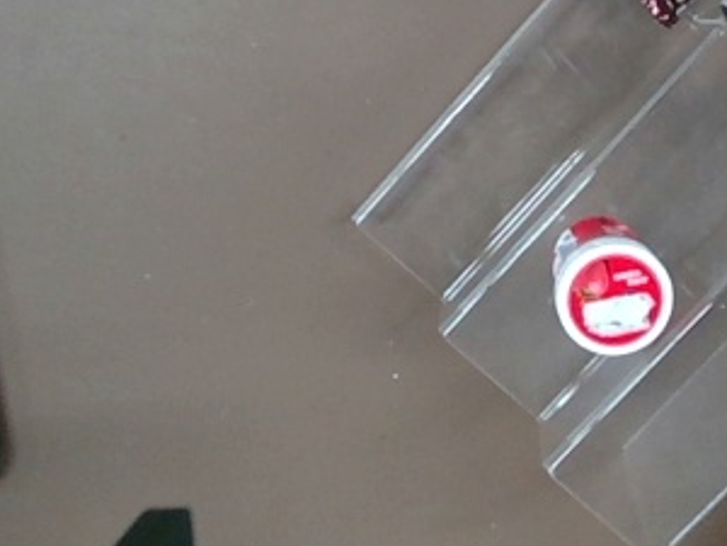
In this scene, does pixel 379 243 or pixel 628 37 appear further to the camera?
pixel 379 243

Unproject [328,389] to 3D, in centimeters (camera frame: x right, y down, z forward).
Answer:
(-2.1, 7.5, 64.8)

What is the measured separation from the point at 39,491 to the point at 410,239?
0.297 metres

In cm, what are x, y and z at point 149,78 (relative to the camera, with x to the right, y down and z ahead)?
(-13.0, -12.0, 61.6)

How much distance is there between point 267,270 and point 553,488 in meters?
0.236

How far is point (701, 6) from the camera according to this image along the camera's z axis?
0.512 meters

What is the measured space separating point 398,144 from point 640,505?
258 mm

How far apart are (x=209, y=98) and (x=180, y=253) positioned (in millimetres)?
101

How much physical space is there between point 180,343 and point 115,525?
0.133 m

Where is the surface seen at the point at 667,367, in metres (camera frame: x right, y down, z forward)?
(0.178, 0.057, 0.553)

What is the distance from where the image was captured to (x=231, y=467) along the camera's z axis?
670 millimetres

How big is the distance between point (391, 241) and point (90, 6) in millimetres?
230

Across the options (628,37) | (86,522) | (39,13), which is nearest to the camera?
(628,37)

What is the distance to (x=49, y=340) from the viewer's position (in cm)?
66.8

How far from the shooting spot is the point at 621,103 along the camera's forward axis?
57.6 centimetres

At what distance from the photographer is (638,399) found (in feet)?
1.853

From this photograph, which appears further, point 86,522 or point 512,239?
point 86,522

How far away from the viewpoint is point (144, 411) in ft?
2.198

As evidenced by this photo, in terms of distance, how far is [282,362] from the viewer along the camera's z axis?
64.8 cm

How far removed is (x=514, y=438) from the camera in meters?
0.637

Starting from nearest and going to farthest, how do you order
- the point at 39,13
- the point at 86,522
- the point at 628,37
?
the point at 628,37
the point at 39,13
the point at 86,522

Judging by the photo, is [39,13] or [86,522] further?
[86,522]

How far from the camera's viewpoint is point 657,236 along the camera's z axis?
23.16 inches
